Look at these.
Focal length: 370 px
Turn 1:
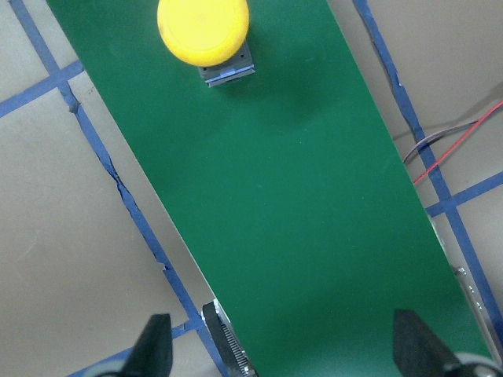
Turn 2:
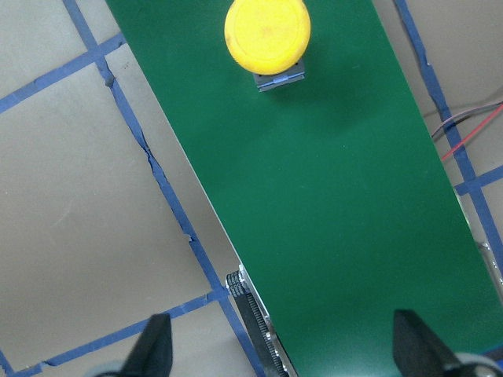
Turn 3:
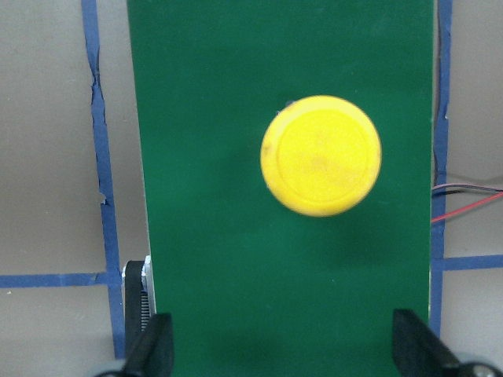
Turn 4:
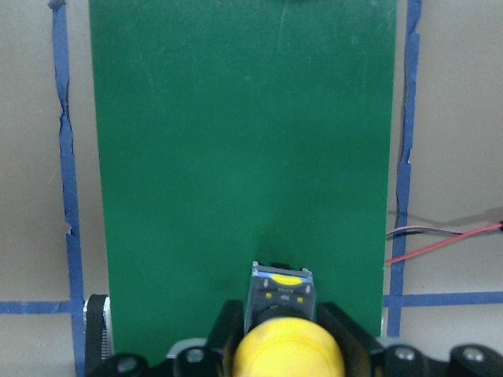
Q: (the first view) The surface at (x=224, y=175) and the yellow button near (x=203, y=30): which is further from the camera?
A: The surface at (x=224, y=175) is deeper.
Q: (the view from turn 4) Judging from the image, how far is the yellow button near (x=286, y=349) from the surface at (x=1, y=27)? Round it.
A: Close to 11 inches.
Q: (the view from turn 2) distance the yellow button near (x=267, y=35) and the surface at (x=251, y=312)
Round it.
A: Just about 8 inches.
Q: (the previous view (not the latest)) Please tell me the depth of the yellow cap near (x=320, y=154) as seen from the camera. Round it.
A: The depth is 6 inches.
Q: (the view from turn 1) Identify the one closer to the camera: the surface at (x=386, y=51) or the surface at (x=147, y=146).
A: The surface at (x=147, y=146), I think.
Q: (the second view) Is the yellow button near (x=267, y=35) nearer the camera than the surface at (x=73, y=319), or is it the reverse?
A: That would be the yellow button near (x=267, y=35).
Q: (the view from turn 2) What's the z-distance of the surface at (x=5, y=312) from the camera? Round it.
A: Depth: 14 inches.
